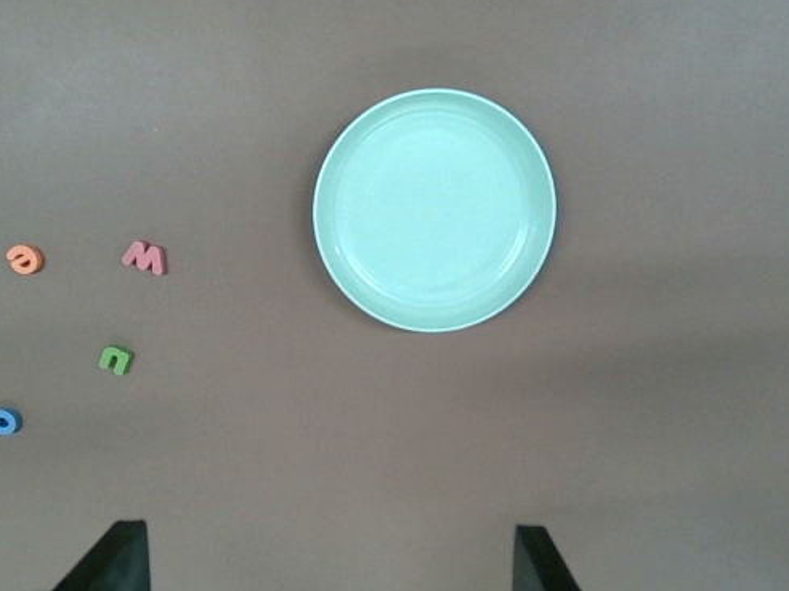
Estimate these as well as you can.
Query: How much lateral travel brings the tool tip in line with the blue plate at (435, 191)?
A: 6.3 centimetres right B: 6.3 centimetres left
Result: A: 6.3 centimetres right
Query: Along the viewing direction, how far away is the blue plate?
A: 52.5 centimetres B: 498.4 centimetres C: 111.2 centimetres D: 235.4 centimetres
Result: A: 52.5 centimetres
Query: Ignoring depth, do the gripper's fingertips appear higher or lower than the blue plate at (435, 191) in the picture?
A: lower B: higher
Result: A: lower
